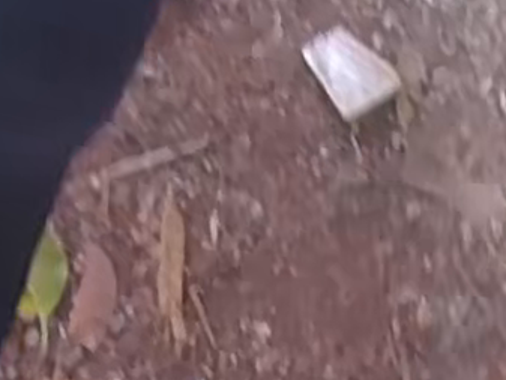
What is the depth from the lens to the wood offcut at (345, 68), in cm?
42.7
